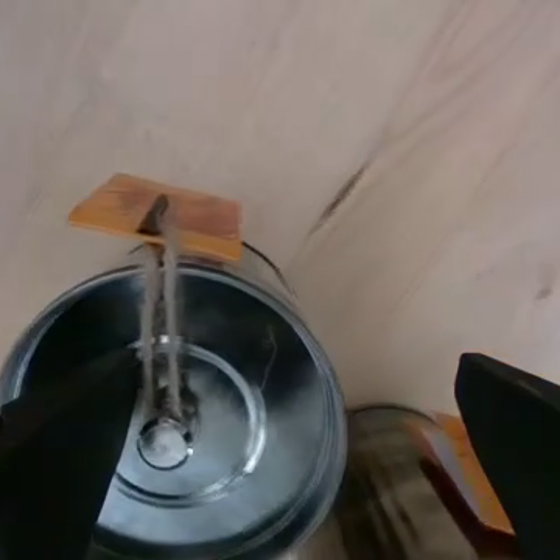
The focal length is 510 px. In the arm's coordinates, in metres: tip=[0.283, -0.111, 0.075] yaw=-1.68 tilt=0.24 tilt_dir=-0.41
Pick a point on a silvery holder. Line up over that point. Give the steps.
Silvery holder: pixel (168, 413)
Spot straight below the gripper: (293, 372)
Error right in the picture: about -0.026 m
Error up in the picture: about -0.007 m
Picture right, in the arm's axes = (cos(yaw), sin(yaw)) = (cos(-1.68), sin(-1.68)) = (-0.109, -0.994)
Picture up, in the arm's axes = (-sin(yaw), cos(yaw)) = (0.994, -0.109)
Move = error right * picture right + error up * picture up = -0.026 * (-0.109, -0.994) + (-0.007) * (0.994, -0.109) = (-0.004, 0.027) m
New position = tip + move = (0.283, -0.111) + (-0.004, 0.027) = (0.279, -0.084) m
Distance to move = sqrt((-0.004)^2 + 0.027^2) = 0.027 m
Already lined up (within 0.02 m)? 0.027 >= 0.02, so no
